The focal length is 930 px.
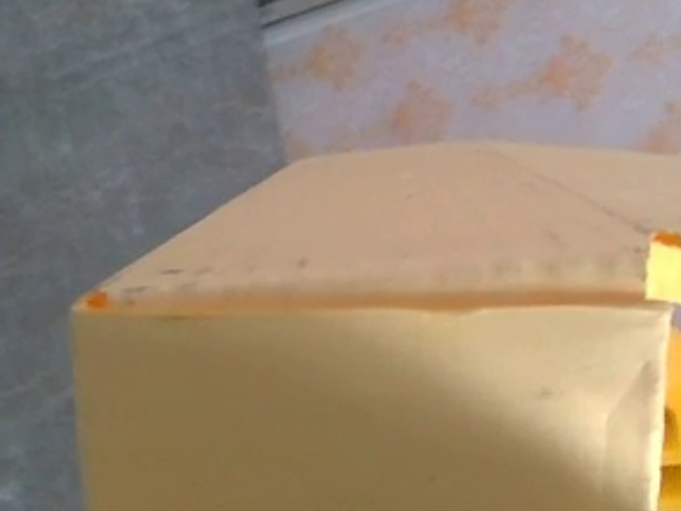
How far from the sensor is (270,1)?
78.0cm

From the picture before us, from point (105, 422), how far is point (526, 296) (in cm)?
2.7

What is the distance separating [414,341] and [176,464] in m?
0.017

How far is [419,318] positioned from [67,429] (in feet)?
1.253

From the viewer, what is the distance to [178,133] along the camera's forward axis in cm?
57.0

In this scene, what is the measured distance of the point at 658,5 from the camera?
2.267 feet

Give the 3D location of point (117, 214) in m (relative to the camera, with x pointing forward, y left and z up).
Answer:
(0.487, 0.115, 0.021)

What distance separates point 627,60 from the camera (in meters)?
0.695

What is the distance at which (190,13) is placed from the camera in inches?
24.58

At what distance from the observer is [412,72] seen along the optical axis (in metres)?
0.759

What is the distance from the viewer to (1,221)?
0.404 meters

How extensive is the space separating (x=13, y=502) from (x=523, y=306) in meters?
0.355

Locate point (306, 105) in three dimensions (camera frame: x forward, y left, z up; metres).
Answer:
(0.791, 0.028, 0.124)

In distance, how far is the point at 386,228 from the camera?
6.8 cm

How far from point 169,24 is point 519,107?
278 millimetres

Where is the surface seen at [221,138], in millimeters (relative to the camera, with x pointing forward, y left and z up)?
(626, 79, 77)

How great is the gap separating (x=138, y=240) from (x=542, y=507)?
460 mm

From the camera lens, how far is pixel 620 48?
698 mm
